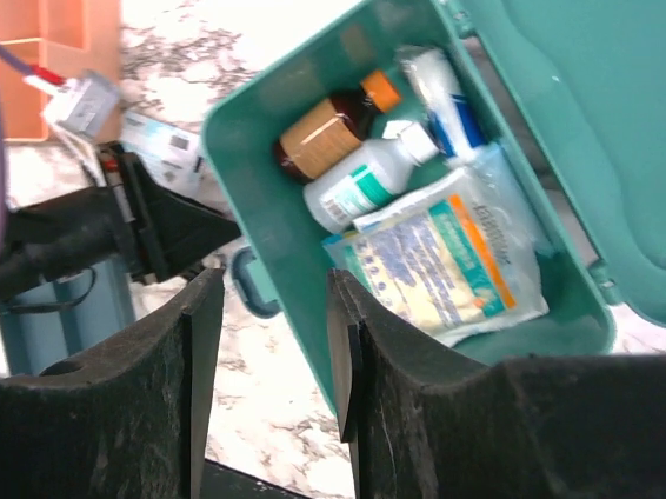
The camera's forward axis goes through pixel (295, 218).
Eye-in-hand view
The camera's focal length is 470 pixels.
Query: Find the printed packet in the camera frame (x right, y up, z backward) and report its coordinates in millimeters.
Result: (100, -25, -294)
